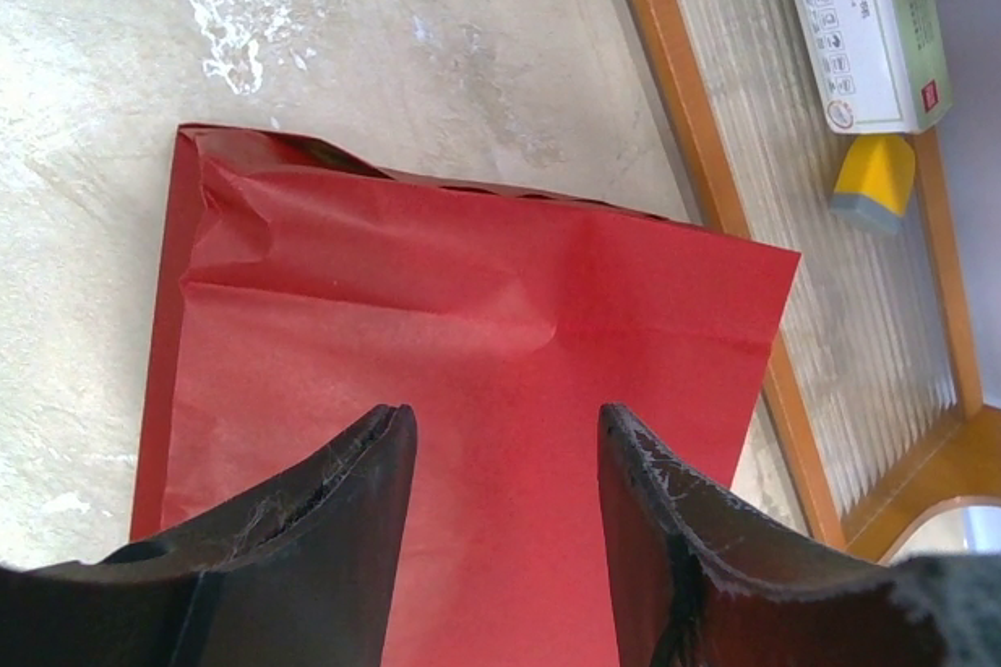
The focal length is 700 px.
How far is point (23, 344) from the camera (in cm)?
23.2
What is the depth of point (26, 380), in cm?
23.4
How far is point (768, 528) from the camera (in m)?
0.082
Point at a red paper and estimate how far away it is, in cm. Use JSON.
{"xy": [369, 288], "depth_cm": 20.8}
